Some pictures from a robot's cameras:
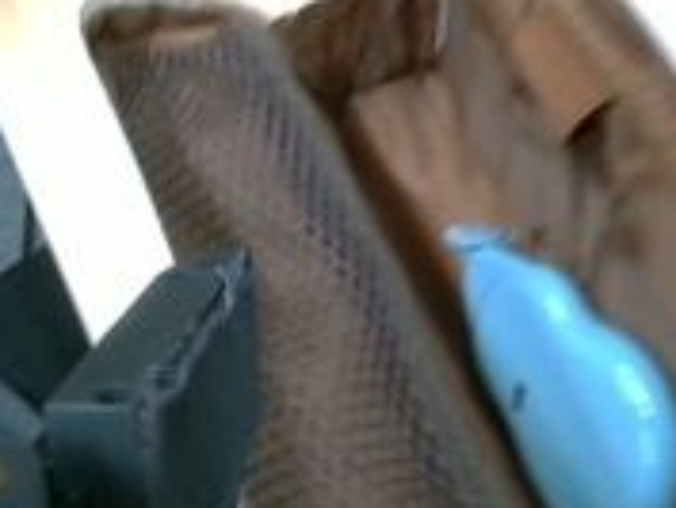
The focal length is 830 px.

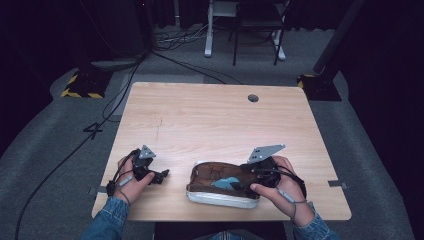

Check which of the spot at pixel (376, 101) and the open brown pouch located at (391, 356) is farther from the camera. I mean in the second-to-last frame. spot at pixel (376, 101)
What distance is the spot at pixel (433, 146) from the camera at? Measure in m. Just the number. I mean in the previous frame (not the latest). 0.251
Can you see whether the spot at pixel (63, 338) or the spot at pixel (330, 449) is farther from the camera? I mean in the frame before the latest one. spot at pixel (63, 338)
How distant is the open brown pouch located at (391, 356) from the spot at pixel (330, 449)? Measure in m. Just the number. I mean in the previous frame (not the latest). 0.024
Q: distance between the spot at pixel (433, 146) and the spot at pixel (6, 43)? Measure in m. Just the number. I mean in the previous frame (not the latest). 0.173
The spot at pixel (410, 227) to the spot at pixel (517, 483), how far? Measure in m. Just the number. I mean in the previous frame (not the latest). 0.082
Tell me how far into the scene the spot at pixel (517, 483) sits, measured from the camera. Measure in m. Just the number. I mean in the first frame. 0.195
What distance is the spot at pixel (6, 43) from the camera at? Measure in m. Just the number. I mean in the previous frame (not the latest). 0.321
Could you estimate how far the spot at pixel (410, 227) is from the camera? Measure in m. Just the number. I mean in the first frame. 0.244
